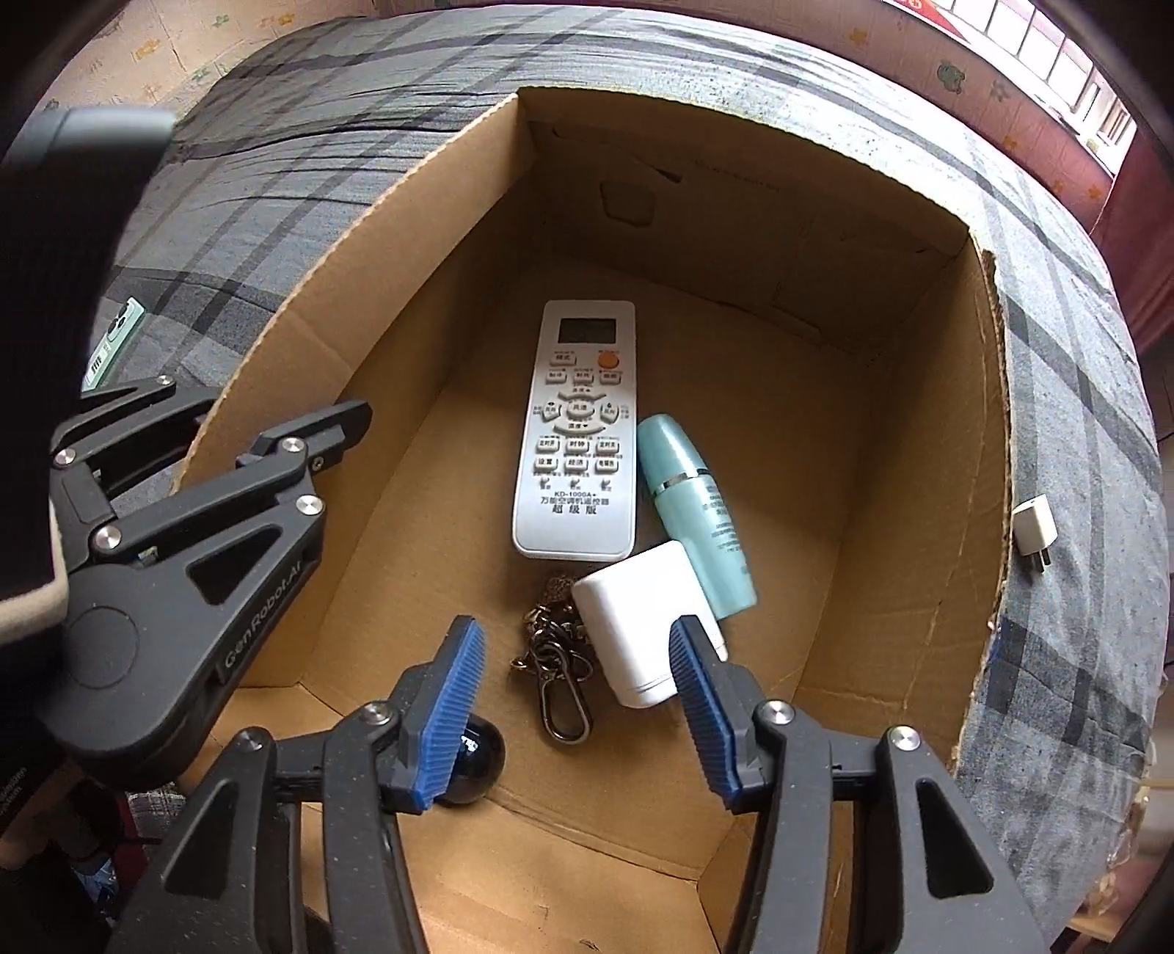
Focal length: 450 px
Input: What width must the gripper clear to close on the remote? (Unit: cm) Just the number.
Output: 4.6
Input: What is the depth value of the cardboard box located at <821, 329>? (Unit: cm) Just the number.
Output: 20.8
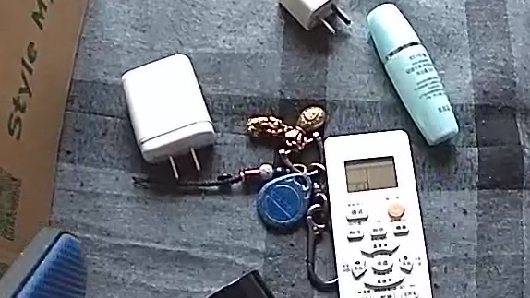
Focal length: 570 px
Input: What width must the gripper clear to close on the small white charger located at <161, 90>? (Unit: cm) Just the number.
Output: 4.3
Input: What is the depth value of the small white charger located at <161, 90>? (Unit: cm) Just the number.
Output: 30.7
